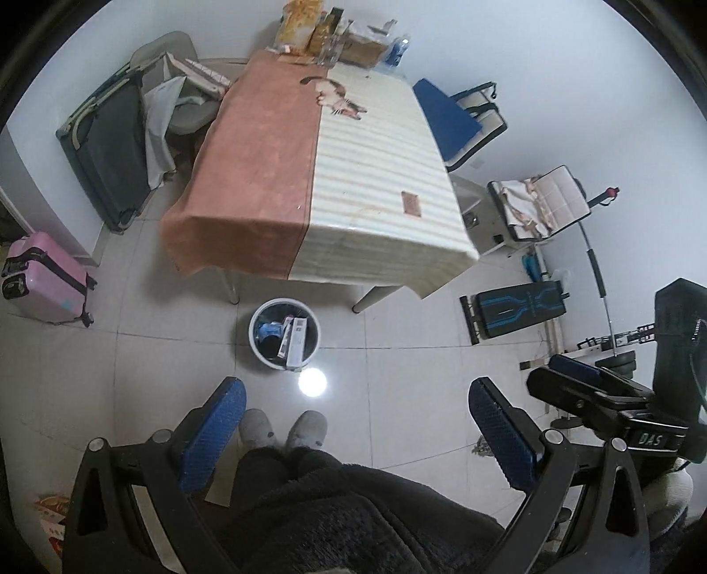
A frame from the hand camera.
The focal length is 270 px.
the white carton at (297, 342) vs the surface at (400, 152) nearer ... surface at (400, 152)
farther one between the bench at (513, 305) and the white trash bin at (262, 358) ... bench
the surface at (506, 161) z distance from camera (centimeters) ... 167.6
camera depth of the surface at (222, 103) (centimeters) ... 56.9
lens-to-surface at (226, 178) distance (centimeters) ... 48.6
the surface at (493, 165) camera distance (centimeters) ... 174.8
